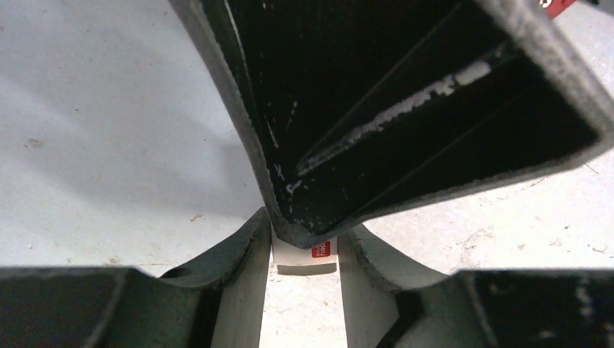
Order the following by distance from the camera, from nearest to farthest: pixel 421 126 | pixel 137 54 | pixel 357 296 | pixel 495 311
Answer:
pixel 495 311, pixel 421 126, pixel 357 296, pixel 137 54

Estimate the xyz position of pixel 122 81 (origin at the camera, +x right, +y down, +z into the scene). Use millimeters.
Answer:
(-78, -39, 129)

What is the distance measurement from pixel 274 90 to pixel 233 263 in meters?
0.046

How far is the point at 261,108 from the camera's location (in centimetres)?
6.1

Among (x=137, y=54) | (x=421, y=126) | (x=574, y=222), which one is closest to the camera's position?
(x=421, y=126)

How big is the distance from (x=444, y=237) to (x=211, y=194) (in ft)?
0.386

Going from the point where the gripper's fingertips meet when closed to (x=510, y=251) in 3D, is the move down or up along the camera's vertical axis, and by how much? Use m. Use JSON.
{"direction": "down", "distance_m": 0.022}

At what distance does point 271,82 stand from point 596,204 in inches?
6.94

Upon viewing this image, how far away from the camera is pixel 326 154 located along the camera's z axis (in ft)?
0.219

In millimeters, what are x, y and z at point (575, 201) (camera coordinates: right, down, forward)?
(129, 13, 149)

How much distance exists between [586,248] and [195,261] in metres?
0.191

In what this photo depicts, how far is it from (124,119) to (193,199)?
46mm

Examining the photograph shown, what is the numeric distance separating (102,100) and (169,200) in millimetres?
52

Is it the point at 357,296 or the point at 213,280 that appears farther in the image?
the point at 357,296

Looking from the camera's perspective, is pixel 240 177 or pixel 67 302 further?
pixel 240 177

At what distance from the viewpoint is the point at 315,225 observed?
0.086 meters

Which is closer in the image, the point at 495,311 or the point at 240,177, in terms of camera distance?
the point at 495,311

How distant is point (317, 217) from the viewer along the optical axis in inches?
3.28

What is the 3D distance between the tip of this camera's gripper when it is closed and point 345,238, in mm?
44

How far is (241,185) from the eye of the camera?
0.146 metres

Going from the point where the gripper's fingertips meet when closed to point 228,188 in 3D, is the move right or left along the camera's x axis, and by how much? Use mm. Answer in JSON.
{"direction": "left", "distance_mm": 36}

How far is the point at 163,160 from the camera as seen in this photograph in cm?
14.2

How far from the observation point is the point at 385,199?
2.93 inches

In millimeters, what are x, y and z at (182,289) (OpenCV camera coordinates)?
(-17, 16, 43)

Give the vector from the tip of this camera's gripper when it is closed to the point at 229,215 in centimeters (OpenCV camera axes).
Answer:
(-3.7, 0.2, 0.3)

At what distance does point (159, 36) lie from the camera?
0.122 m

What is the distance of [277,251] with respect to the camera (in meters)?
0.139
